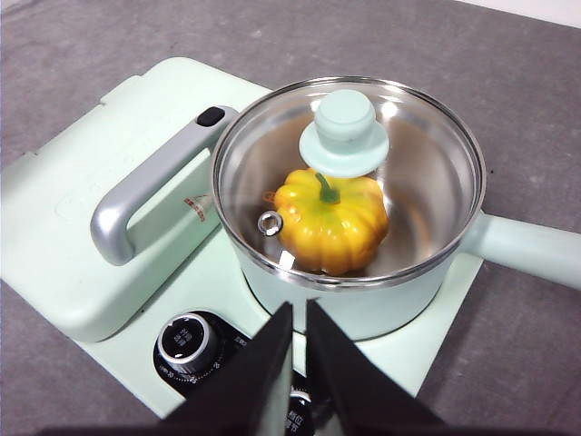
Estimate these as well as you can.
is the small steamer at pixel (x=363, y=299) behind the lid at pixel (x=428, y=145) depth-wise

no

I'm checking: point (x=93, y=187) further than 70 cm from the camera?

no

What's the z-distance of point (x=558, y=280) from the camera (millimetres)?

Maybe 230 mm.

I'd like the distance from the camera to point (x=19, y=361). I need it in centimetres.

Roughly 33.5 cm.

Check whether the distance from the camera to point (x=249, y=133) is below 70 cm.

yes

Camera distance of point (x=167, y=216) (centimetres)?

29.5 cm or so.

